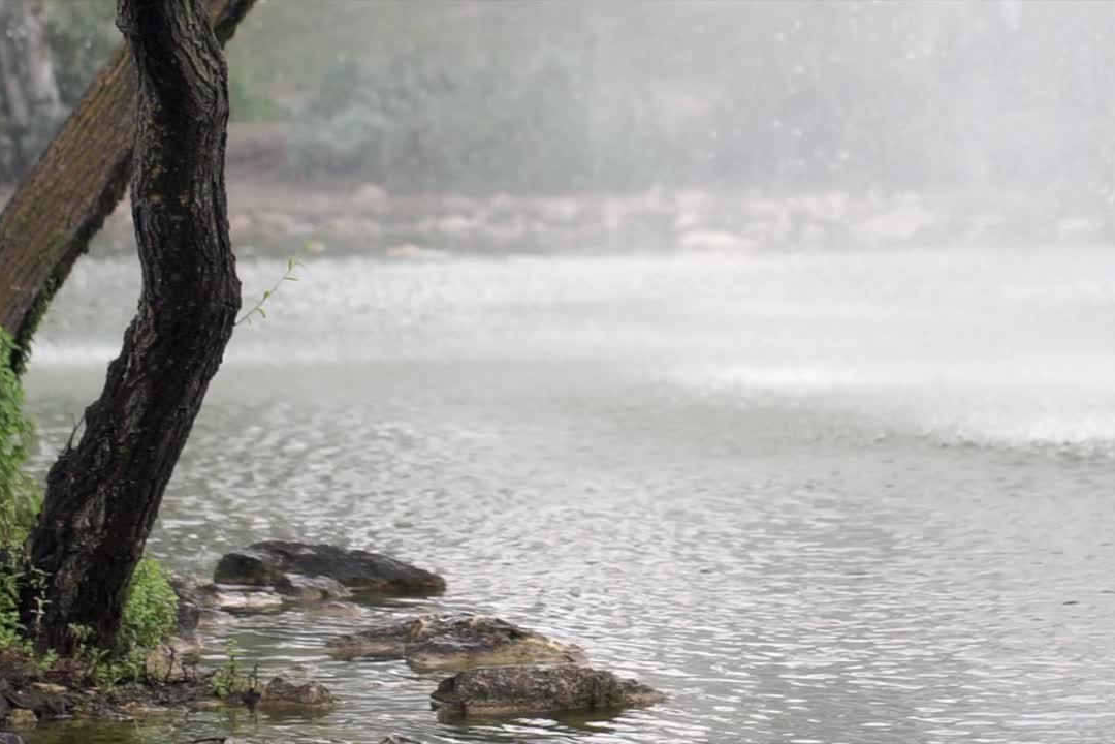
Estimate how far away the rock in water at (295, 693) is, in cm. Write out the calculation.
Edge pixels: (257, 698), (336, 698)
Real size ≈ 26.6 cm
Size in pixels = 336 − 257 = 79 px
Focal length ≈ 4140 px
Distance = focal length × real size ÷ size in pixels = 4140 × 26.6 ÷ 79 = 1394.0 cm
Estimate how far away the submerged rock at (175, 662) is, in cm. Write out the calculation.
Edge pixels: (144, 659), (200, 659)
Real size ≈ 19.4 cm
Size in pixels = 200 − 144 = 56 px
Distance = focal length × real size ÷ size in pixels = 4140 × 19.4 ÷ 56 = 1434.2 cm
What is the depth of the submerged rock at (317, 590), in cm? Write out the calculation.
Edge pixels: (272, 586), (352, 594)
Real size ≈ 35.3 cm
Size in pixels = √((352 − 272)² + (594 − 586)²) = 80 px
Distance = focal length × real size ÷ size in pixels = 4140 × 35.3 ÷ 80 = 1826.8 cm
